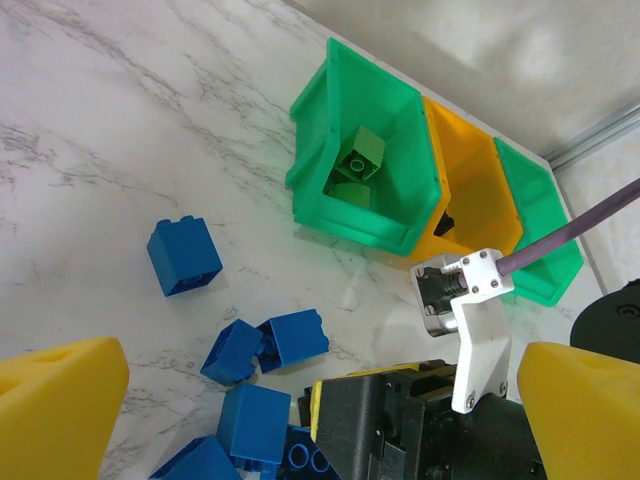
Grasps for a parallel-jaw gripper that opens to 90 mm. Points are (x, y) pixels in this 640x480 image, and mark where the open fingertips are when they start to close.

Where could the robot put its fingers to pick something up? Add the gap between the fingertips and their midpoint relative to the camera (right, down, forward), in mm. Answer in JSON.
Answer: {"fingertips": [[160, 207], [193, 317]], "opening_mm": 82, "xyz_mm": [-97, 15, 264]}

